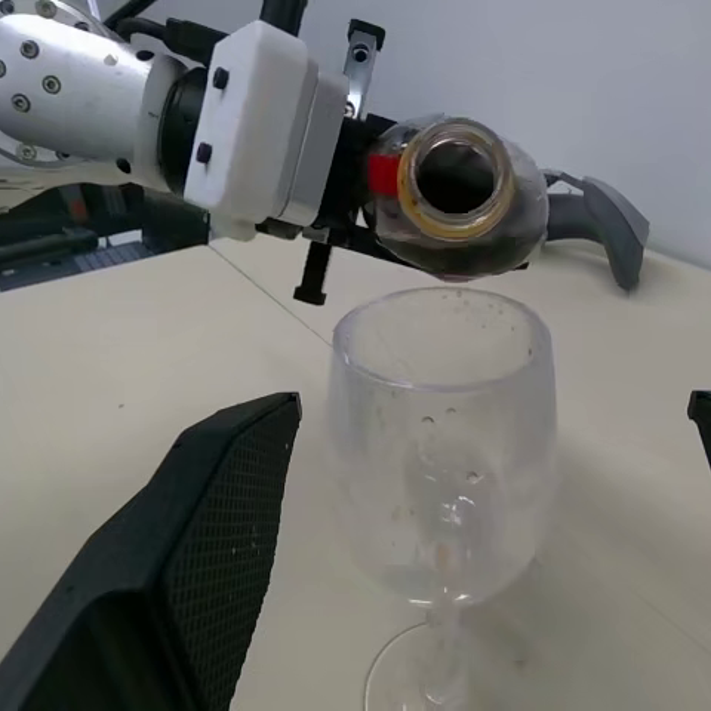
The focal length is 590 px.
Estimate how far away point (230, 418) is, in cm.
8.3
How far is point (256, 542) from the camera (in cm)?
8.0
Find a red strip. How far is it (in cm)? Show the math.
Pixel: (382, 166)
Edge pixels: (381, 194), (383, 156)
Apparent size = sqrt((383 - 381)^2 + (194 - 156)^2) = 38 px
Actual size: about 1.1 cm
Depth = focal length * actual size / apparent size = 590 * 1.1 / 38 = 17.1 cm
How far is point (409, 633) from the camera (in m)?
0.266
